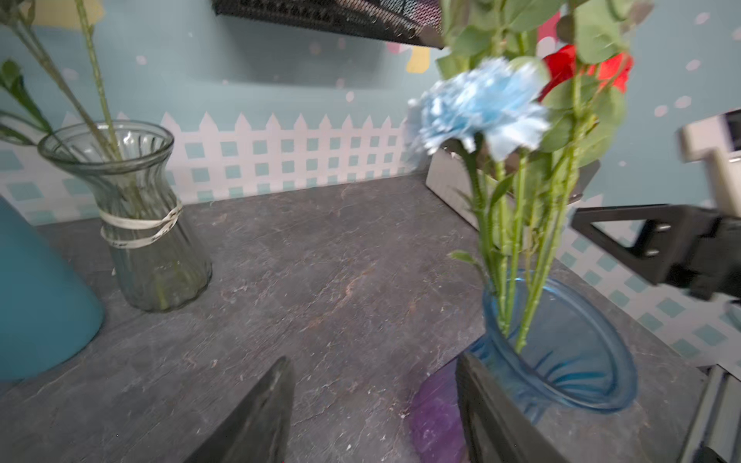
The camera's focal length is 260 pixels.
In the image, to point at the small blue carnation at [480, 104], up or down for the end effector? Up, in the camera frame.
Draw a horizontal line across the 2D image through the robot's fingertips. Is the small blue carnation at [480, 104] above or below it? The small blue carnation at [480, 104] appears above the robot's fingertips in the 2D image.
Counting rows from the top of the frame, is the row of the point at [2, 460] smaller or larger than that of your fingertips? The row number is larger for the point at [2, 460].
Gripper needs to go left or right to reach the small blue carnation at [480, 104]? Right for the small blue carnation at [480, 104].
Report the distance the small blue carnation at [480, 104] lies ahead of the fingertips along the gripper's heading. Looks like 6.3cm.
